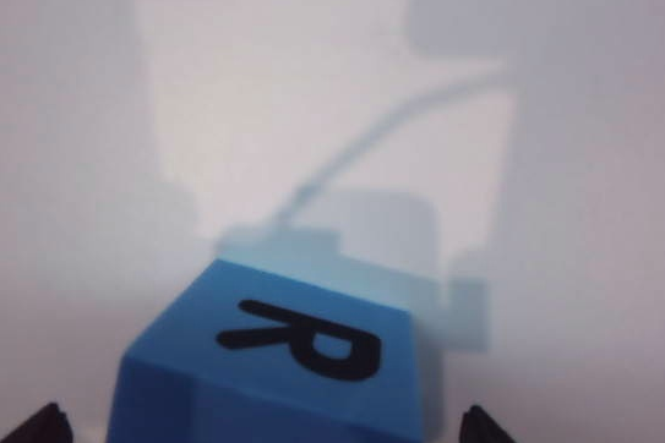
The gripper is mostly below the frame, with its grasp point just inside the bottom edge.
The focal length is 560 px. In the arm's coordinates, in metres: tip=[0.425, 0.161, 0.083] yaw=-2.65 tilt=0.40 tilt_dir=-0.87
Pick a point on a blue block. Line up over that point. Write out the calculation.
Blue block: pixel (268, 388)
Where the gripper would land: (266, 426)
Error right in the image ≈ 0.001 m
Error up in the image ≈ 0.008 m
Image right, in the arm's axes = (cos(yaw), sin(yaw)) = (cos(-2.65), sin(-2.65)) = (-0.882, -0.472)
Image up, in the arm's axes = (-sin(yaw), cos(yaw)) = (0.472, -0.882)
Move = error right × image right + error up × image up = 0.001 × (-0.882, -0.472) + 0.008 × (0.472, -0.882) = (0.003, -0.008) m
Target = tip + move = (0.425, 0.161) + (0.003, -0.008) = (0.428, 0.153) m
Length of the move = √(0.003² + (-0.008)²) = 0.009 m
Lined up before moving (within 0.02 m)? 0.009 < 0.02, so yes
